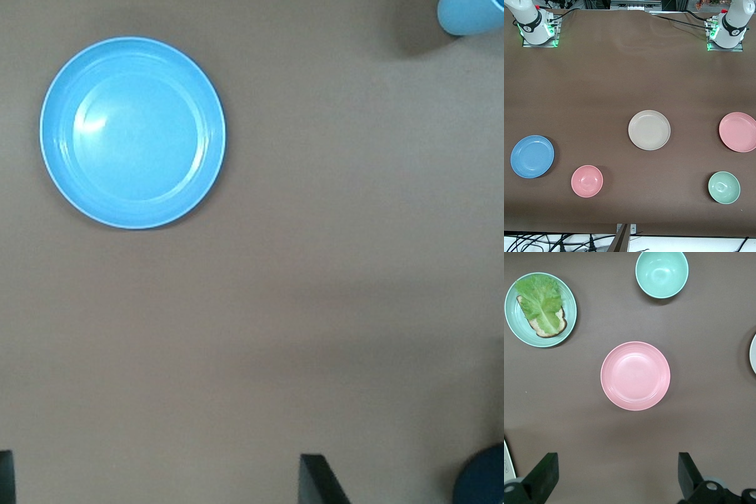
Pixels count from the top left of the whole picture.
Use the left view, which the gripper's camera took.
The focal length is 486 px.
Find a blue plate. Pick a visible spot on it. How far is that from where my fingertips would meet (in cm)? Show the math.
Where the fingertips would meet: pixel (161, 465), depth: about 16.4 cm
Blue plate: pixel (132, 132), depth: about 53.4 cm
Ahead = object depth - fingertip depth = 53.4 - 16.4 = 37.0 cm
Right of the fingertips: about -5.6 cm
Down from the fingertips: about -23.3 cm
Total distance = sqrt(ahead^2 + right^2 + down^2) = sqrt(37.0^2 + (-5.6)^2 + (-23.3)^2) = 44.1 cm
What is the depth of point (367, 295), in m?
0.588
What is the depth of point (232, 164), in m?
0.551
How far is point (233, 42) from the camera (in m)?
0.524
